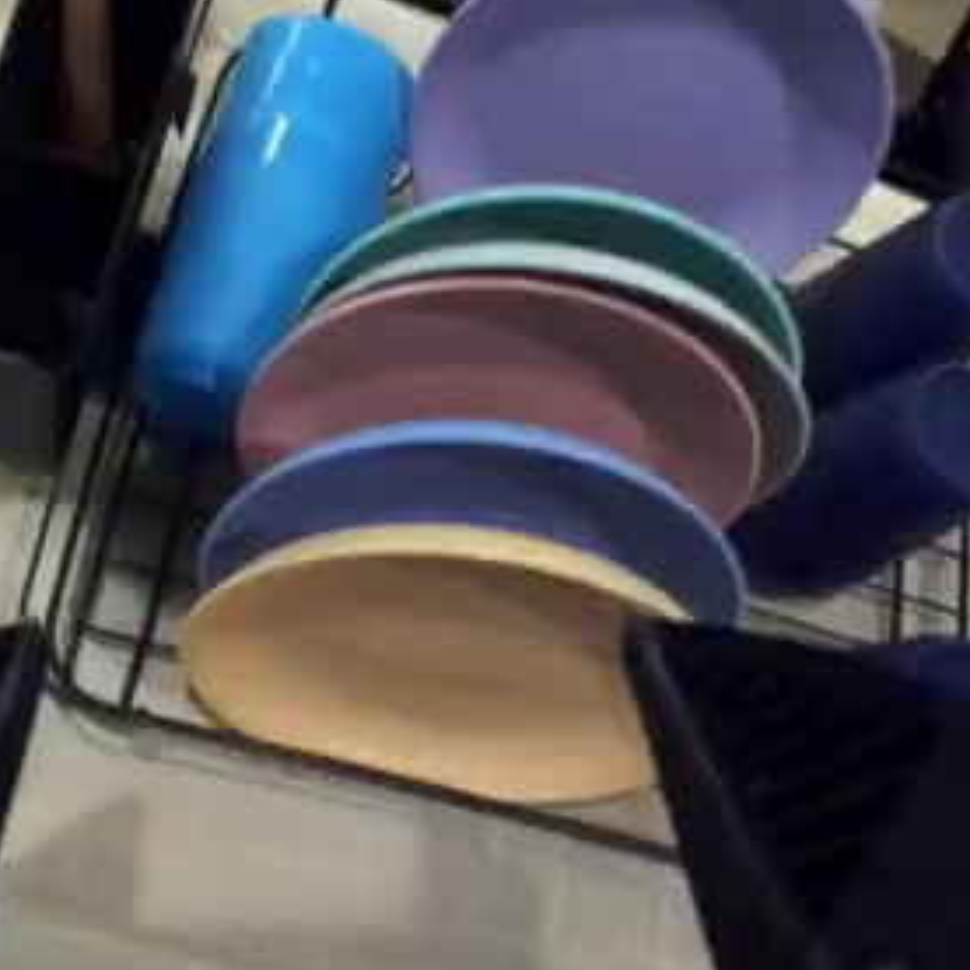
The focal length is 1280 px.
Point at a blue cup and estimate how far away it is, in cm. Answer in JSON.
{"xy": [295, 162], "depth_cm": 45.3}
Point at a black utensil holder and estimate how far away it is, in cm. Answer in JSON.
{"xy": [33, 267], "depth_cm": 47.6}
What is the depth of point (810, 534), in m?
0.498
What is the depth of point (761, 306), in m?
0.401
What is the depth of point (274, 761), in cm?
47.7
